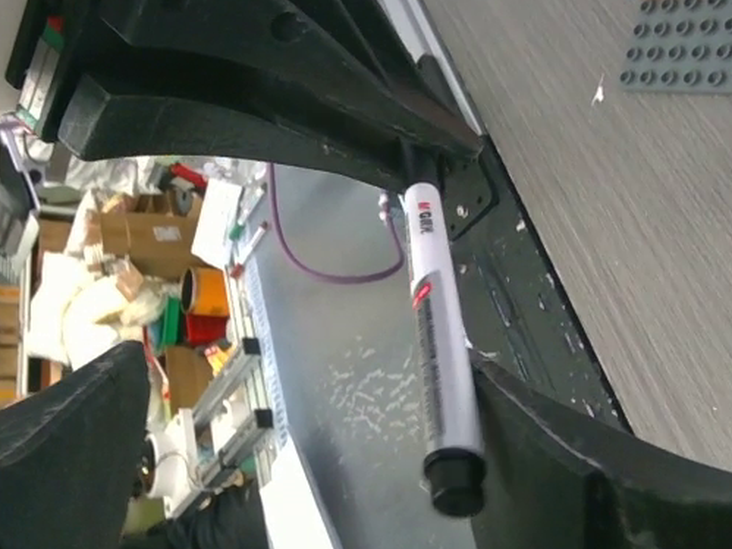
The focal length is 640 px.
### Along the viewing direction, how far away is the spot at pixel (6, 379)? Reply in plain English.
The camera is 352.9cm from the spot at pixel (6, 379).

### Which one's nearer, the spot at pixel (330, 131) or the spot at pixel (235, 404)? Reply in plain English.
the spot at pixel (330, 131)

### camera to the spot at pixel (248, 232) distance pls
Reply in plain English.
Its depth is about 102.3cm.

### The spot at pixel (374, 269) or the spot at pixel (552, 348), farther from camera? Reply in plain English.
I'd go with the spot at pixel (374, 269).

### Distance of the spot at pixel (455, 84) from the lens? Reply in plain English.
63.1cm from the camera.

